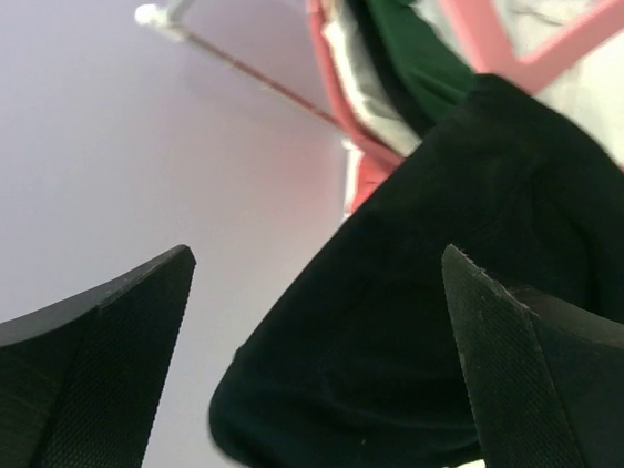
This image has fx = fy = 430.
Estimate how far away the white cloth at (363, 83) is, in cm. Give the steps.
Actual size: about 3.6 cm
Edge pixels: (345, 94), (377, 76)
Size in pixels = sqrt((377 - 345)^2 + (94 - 76)^2) = 37 px
Distance from the camera = focal length * actual size / size in pixels = 430 * 3.6 / 37 = 41.8 cm
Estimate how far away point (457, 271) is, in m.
0.13
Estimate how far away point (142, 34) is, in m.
0.65
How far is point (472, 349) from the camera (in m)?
0.12
